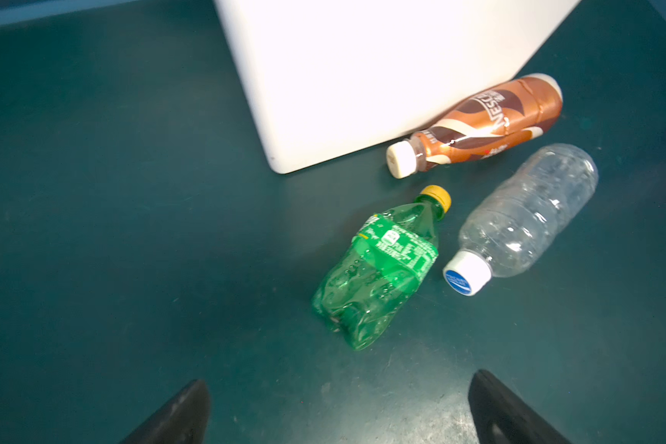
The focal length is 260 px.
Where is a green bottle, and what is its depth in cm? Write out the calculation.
Location: (377, 273)
Endpoints: (354, 236), (419, 285)
Size in pixels = √((419 − 354)² + (285 − 236)²) = 81 px
Real size ≈ 6.5 cm
Depth = focal length × real size / size in pixels = 260 × 6.5 / 81 = 20.9 cm
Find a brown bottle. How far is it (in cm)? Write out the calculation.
Location: (485, 126)
Endpoints: (463, 101), (486, 157)
Size in pixels = √((486 − 463)² + (157 − 101)²) = 61 px
Real size ≈ 5.5 cm
Depth = focal length × real size / size in pixels = 260 × 5.5 / 61 = 23.4 cm
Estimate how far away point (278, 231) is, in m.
0.247
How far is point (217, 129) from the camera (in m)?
0.267
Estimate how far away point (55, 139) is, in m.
0.249
